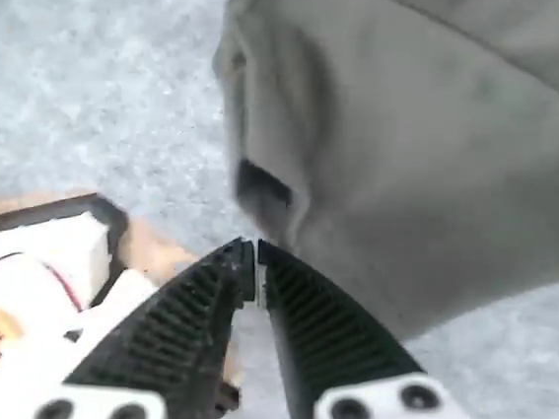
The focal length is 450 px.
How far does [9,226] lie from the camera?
15.9 cm

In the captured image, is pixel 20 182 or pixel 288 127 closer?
pixel 288 127

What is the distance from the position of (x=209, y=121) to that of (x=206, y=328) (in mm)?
63

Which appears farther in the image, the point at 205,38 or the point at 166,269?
the point at 166,269

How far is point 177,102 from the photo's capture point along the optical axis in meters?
0.13

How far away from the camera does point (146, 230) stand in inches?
6.32

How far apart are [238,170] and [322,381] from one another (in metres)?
0.07

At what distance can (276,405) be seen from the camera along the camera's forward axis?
205 mm

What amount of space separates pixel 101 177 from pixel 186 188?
0.097 ft

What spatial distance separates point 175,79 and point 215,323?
0.227 feet

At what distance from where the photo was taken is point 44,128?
143 mm

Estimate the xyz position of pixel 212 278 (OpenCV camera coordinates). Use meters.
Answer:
(-0.017, 0.017, 0.112)

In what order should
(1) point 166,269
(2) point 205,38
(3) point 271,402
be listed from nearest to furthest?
1. (2) point 205,38
2. (1) point 166,269
3. (3) point 271,402

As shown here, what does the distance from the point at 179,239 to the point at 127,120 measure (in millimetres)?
46

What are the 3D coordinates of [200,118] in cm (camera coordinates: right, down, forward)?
(-2.3, -2.7, 13.2)

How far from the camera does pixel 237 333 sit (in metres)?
0.18

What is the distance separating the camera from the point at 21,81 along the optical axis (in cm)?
13.5

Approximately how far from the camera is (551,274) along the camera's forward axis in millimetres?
141

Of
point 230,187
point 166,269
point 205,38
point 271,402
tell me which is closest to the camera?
point 205,38

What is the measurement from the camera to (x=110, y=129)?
5.47 inches

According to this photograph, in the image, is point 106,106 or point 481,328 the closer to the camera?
point 106,106

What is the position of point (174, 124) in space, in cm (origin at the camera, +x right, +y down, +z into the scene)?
(-3.2, -2.6, 13.5)

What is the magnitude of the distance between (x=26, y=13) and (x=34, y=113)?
0.03 metres
